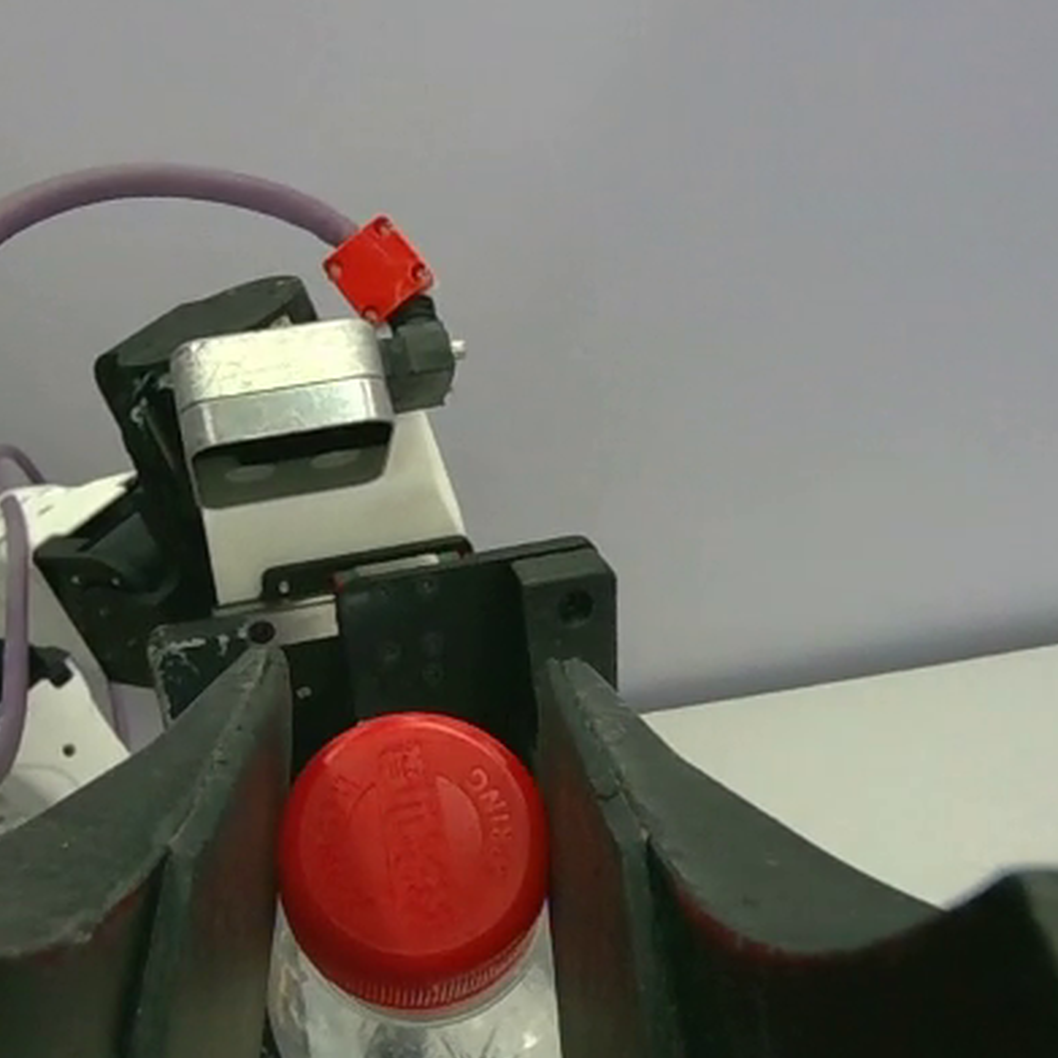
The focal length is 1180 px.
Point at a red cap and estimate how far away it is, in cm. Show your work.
Pixel: (409, 837)
Edges: (412, 713), (412, 1007)
Apparent span = 1007 - 713 = 294 px
Actual span: about 3.2 cm
Depth = focal length * actual span / apparent span = 1180 * 3.2 / 294 = 12.8 cm
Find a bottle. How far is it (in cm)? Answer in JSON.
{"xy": [409, 956], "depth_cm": 12.8}
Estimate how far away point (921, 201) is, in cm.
70.8
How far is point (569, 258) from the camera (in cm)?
70.4
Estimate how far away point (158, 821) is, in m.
0.091
